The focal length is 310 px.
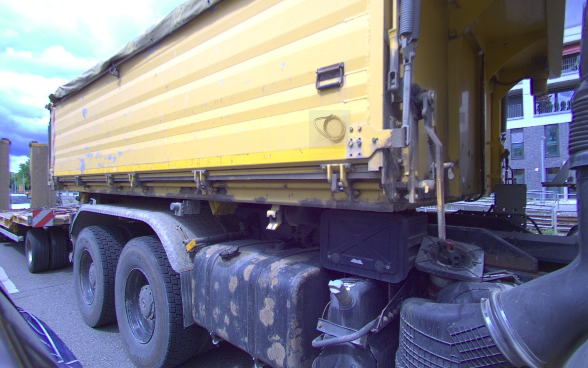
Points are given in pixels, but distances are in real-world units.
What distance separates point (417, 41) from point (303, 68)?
49cm

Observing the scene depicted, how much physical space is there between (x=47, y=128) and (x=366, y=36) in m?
4.76

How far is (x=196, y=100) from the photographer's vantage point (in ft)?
5.30

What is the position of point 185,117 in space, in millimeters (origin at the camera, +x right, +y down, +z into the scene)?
(-549, -333, 1612)

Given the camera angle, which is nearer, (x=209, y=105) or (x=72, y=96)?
(x=209, y=105)

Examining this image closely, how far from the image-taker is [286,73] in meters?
1.40

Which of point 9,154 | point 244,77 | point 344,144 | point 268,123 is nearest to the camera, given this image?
point 244,77

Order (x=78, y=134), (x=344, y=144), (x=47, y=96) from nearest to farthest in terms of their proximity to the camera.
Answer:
(x=344, y=144) < (x=78, y=134) < (x=47, y=96)

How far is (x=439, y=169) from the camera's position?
125cm

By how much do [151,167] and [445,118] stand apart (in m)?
2.05

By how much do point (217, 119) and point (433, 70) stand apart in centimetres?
121

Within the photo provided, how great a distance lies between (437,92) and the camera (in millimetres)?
1265

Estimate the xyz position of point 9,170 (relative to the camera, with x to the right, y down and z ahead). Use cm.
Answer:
(-1091, -46, 1194)

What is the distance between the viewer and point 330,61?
1217mm

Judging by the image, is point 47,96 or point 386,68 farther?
point 47,96

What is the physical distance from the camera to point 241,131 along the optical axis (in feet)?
6.16

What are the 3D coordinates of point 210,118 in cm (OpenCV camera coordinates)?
(-50, -40, 194)

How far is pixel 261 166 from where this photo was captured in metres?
1.53

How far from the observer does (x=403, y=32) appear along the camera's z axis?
104 centimetres

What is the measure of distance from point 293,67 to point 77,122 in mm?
3027

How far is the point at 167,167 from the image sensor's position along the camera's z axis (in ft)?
7.91

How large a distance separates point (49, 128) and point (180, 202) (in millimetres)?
2810

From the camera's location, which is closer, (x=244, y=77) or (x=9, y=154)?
(x=244, y=77)
